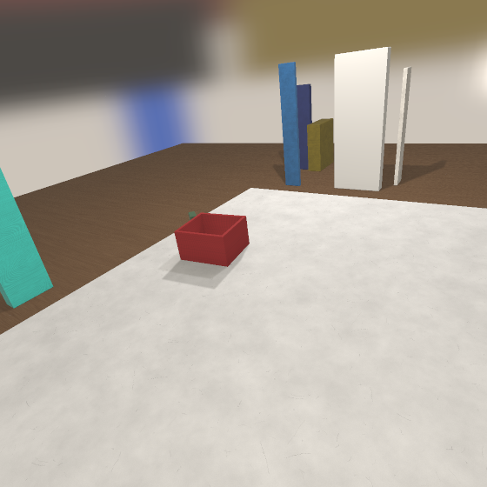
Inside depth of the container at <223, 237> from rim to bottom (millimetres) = 72 millimetres
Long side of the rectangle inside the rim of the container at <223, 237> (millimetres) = 123 millimetres
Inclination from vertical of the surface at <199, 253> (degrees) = 0°
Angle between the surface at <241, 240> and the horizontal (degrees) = 90°
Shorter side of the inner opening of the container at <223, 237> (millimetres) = 108 millimetres
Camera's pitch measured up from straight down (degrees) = 63°
